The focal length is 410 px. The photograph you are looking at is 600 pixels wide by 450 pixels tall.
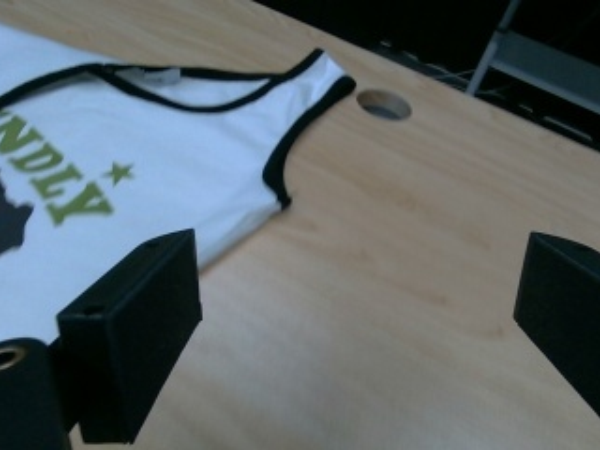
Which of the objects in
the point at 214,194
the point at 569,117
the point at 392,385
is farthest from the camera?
the point at 569,117

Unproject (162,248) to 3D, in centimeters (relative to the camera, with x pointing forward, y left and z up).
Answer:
(8.5, 2.8, -0.5)

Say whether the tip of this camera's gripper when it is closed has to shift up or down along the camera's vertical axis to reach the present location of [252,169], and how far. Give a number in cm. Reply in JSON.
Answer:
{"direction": "up", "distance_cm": 4.2}

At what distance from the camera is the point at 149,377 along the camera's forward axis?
0.073 m

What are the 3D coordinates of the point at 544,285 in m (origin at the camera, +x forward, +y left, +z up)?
(0.087, -0.054, -0.013)

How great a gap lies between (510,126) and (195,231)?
30.0cm

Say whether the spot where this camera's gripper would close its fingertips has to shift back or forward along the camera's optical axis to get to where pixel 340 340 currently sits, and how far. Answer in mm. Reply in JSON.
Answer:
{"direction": "forward", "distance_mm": 83}

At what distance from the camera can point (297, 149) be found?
290mm

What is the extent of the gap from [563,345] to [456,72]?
7.084 feet

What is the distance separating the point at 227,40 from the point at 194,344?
0.303 metres

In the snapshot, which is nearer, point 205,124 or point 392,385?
point 392,385

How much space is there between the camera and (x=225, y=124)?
29.1 cm

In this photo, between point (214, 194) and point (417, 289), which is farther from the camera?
point (214, 194)

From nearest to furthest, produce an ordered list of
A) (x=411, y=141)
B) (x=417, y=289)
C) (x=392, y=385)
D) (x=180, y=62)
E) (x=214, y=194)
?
(x=392, y=385)
(x=417, y=289)
(x=214, y=194)
(x=411, y=141)
(x=180, y=62)

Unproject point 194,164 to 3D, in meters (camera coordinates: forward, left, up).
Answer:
(0.259, 0.066, 0.038)

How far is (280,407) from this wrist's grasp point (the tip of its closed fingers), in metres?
0.094

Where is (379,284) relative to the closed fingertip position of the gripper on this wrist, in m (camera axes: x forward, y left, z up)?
(0.109, -0.029, -0.026)

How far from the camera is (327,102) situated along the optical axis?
1.075 ft

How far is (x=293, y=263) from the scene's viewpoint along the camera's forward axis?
0.222 m

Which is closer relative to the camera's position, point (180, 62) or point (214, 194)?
point (214, 194)

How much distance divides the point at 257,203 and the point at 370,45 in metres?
2.048

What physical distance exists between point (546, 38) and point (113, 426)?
1.889 m

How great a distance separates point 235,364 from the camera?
180 millimetres

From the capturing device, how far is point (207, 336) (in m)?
0.187

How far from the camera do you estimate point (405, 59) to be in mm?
2049

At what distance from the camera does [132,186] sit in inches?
9.39

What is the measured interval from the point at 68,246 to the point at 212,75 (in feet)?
0.625
